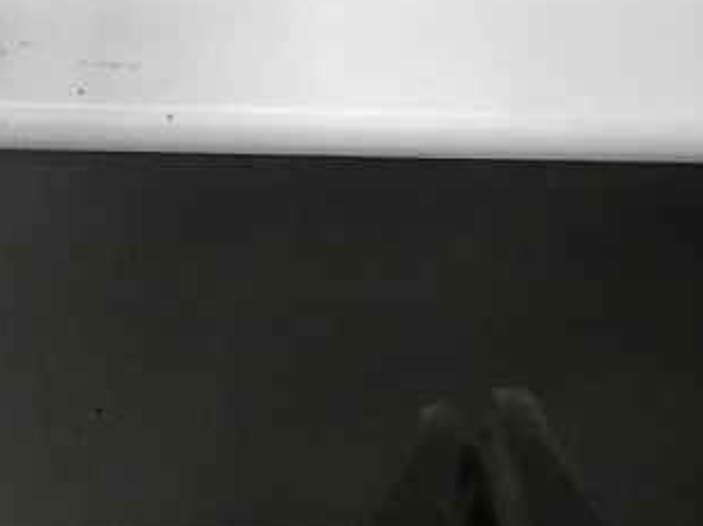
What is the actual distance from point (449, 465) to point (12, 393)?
45.30 inches

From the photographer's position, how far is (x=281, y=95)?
1.269ft

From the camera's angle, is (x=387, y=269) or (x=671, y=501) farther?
(x=387, y=269)

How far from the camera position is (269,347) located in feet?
3.840

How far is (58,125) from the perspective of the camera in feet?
1.293

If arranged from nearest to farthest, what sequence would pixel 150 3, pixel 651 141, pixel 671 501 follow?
pixel 651 141
pixel 150 3
pixel 671 501

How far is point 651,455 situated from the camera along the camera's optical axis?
3.593 feet

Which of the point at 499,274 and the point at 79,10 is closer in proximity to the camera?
the point at 79,10

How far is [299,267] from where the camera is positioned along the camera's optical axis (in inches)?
46.90

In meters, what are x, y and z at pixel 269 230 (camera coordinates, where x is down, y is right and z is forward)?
(-0.034, -0.085, 1.207)

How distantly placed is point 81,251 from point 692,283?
63.7 cm

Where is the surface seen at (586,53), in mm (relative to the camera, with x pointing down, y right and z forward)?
(-72, 81, 380)

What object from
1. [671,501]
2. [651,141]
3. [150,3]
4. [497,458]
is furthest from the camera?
[671,501]

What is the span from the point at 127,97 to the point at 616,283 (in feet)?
2.748

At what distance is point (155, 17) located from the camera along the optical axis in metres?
0.401

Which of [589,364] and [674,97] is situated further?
[589,364]

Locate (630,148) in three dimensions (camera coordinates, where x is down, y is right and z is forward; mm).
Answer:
(-38, 94, 373)

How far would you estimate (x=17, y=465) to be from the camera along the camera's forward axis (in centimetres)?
116.6

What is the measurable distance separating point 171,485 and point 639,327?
19.17 inches

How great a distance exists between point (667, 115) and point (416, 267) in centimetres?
81.0

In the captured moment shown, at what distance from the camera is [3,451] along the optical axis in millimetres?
1172

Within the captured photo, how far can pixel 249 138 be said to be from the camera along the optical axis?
15.28 inches

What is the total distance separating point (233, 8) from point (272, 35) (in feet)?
0.059
